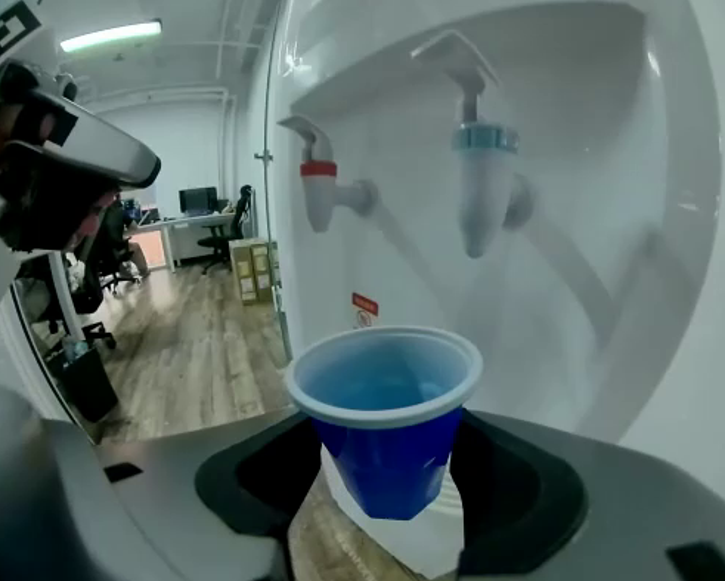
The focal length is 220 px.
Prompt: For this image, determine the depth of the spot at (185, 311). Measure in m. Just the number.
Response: 1.593

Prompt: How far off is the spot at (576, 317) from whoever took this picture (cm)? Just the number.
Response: 7.9

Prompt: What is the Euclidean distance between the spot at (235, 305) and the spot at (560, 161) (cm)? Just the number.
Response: 196.9

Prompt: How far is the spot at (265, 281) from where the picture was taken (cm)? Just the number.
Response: 173.8

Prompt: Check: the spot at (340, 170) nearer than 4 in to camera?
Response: Nope

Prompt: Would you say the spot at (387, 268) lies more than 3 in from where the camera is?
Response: Yep

